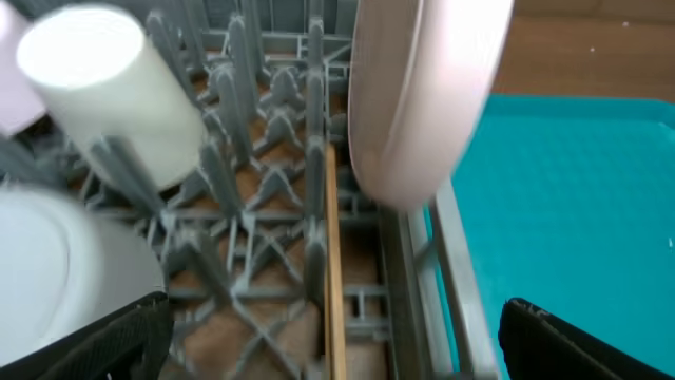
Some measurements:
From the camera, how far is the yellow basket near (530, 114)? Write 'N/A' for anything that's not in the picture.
N/A
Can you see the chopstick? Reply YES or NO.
YES
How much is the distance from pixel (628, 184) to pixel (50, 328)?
~39.2 cm
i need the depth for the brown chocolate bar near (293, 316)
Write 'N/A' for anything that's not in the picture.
N/A
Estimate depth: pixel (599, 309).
~23.0 cm
